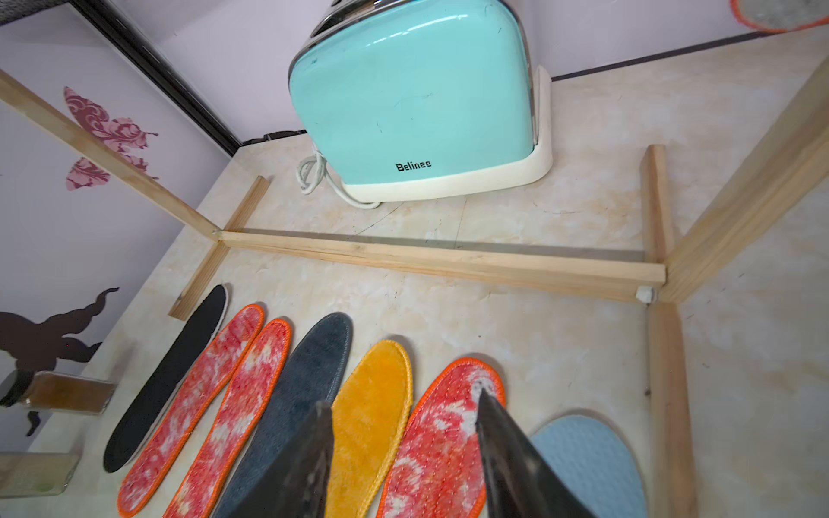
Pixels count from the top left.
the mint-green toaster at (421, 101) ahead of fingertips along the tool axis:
23.7cm
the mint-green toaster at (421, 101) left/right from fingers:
Right 1.4cm
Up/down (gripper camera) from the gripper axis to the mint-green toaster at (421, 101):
Up
